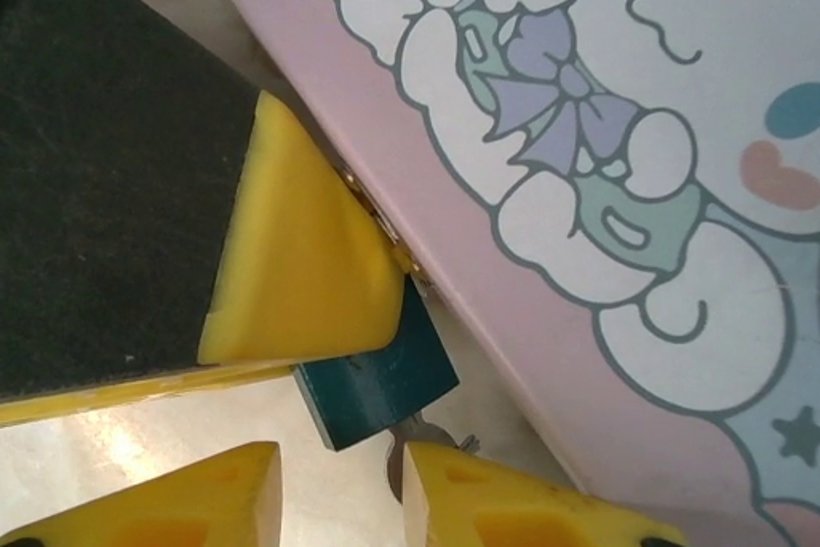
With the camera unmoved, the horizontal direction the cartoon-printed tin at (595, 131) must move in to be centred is left.
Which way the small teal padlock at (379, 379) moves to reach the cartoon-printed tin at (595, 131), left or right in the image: right.
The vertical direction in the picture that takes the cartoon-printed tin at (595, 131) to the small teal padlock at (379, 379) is down.
